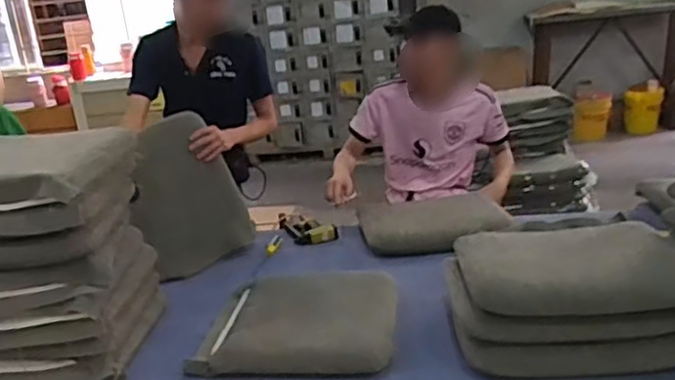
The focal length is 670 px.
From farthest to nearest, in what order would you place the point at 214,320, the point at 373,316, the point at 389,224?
1. the point at 389,224
2. the point at 214,320
3. the point at 373,316

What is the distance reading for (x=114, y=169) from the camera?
1.469 metres

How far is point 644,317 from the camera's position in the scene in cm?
130.6

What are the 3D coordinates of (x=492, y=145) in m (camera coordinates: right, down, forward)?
(0.582, -0.159, 2.622)

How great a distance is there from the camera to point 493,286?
1.315 m

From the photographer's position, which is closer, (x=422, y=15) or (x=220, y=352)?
(x=220, y=352)

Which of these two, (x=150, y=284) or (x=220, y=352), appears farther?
(x=150, y=284)

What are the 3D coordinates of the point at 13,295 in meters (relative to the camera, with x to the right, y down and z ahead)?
(-0.655, 0.212, 1.287)

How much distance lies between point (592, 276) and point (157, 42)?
59.83 inches

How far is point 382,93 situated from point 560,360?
1368mm

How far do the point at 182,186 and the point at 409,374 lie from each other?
0.942 m

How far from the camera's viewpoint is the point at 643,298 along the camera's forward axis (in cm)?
131.9

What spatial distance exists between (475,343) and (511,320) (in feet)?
0.319

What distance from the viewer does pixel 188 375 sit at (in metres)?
1.430

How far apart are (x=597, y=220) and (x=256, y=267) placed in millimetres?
912

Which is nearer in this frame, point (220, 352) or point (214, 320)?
point (220, 352)

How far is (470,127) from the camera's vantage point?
96.11 inches

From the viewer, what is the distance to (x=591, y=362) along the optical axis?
4.438 ft

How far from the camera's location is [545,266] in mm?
1389

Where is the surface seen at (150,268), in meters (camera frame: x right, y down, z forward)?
(-0.478, 0.201, 1.651)

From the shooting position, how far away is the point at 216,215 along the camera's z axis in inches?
79.61

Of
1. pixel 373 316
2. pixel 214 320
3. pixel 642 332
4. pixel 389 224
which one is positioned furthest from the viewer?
pixel 389 224

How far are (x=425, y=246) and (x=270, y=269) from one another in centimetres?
45.7
